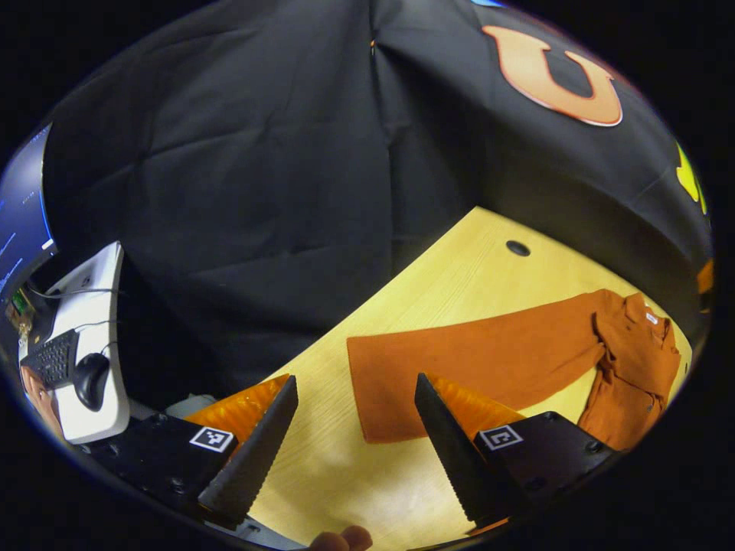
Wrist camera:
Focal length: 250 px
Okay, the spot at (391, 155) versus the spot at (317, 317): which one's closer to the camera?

the spot at (391, 155)

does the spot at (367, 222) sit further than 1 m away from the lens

no

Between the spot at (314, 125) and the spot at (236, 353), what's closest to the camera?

the spot at (314, 125)

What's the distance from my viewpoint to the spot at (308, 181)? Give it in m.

approximately 0.502 m

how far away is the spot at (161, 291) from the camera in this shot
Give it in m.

approximately 0.516 m

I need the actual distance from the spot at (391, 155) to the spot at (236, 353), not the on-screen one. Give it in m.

approximately 0.920 m

